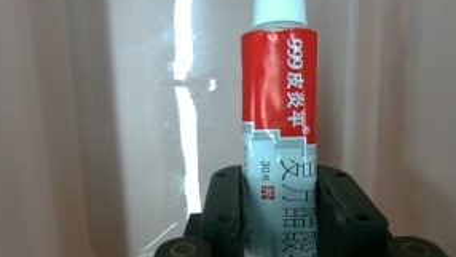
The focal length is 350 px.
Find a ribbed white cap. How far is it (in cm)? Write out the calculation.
Position in the image: (270, 10)
Edges: (255, 2), (303, 2)
Span in the image = 303 - 255 = 48 px
Physical span ≈ 1.3 cm
Distance = focal length · physical span / span in the image = 350 · 1.3 / 48 = 9.5 cm
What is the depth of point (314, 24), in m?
0.169
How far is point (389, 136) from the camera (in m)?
0.175
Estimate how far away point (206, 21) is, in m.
0.172
